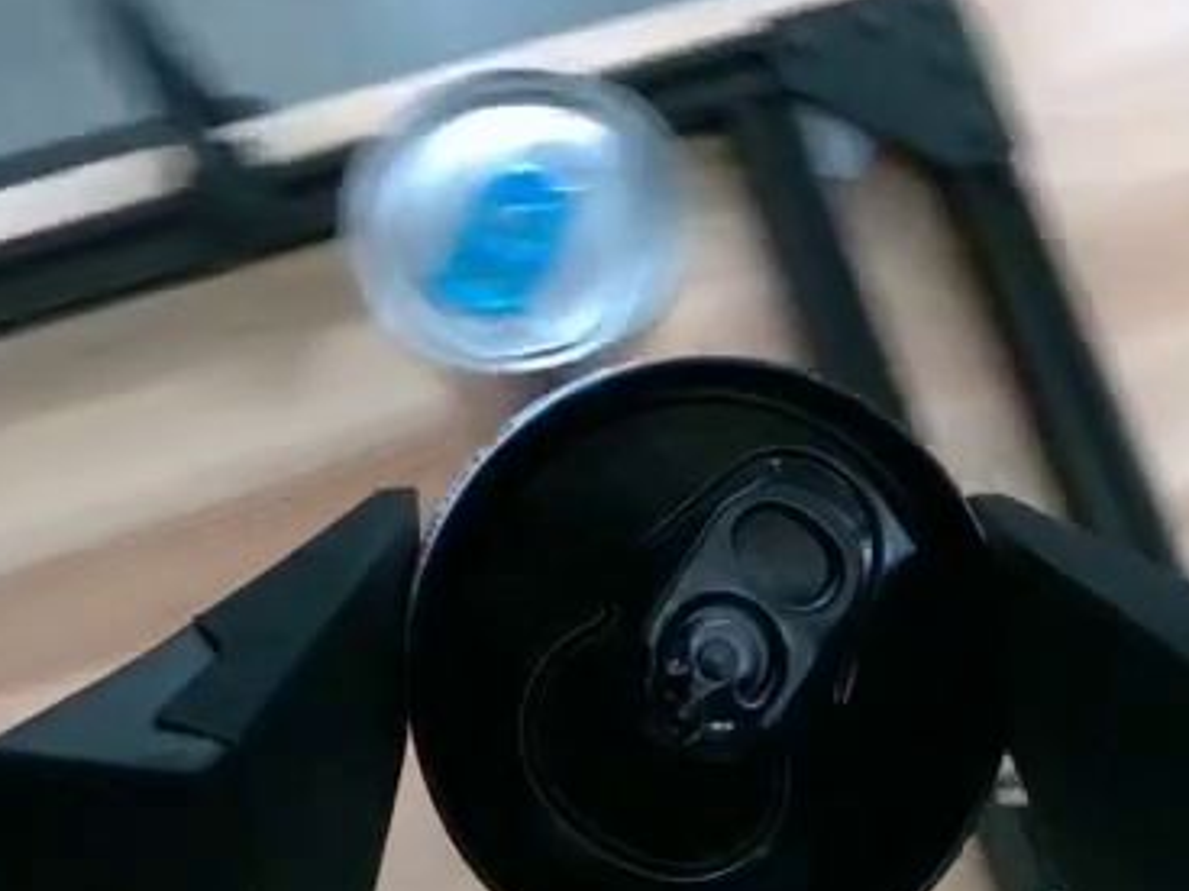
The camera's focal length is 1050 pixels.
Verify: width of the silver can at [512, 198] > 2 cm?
yep
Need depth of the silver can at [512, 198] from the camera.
About 0.172 m.
